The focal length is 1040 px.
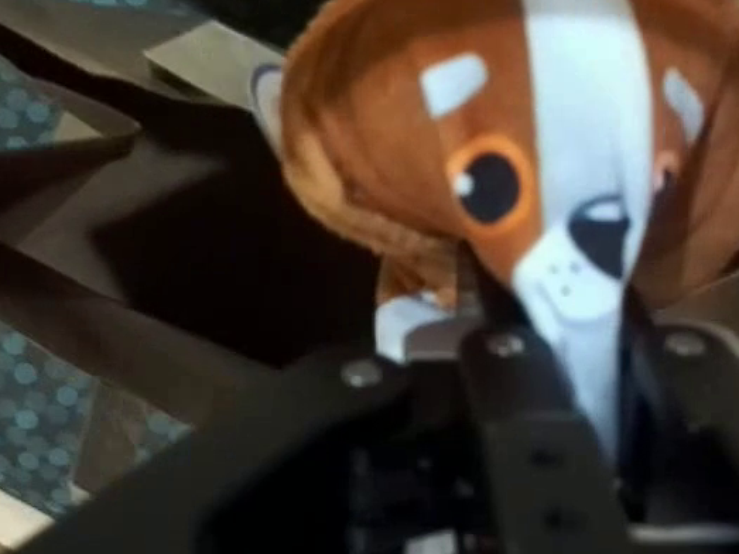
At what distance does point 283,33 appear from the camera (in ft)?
2.265

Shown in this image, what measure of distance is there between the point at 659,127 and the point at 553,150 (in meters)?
0.015

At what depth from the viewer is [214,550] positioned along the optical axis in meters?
0.096

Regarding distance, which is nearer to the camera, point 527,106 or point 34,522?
point 527,106

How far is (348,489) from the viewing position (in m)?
0.121

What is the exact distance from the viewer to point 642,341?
0.432 ft

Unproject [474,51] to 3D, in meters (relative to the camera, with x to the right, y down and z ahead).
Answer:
(0.015, -0.032, 0.147)

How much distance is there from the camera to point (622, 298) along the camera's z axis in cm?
14.1

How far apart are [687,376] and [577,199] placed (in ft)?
0.101

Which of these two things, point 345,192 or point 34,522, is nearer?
point 345,192

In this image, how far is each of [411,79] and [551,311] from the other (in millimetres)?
39

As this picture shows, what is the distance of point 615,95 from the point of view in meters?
0.144

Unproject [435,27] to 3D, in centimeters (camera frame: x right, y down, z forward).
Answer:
(1.0, -3.7, 15.0)

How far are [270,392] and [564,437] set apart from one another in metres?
0.034

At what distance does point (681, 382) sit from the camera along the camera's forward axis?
0.398ft

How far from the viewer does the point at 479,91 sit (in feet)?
0.479

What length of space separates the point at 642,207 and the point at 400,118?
0.036 m

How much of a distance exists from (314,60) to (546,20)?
35 millimetres

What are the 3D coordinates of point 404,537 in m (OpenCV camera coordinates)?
(0.004, 0.031, 0.128)

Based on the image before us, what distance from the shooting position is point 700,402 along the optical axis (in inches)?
4.53
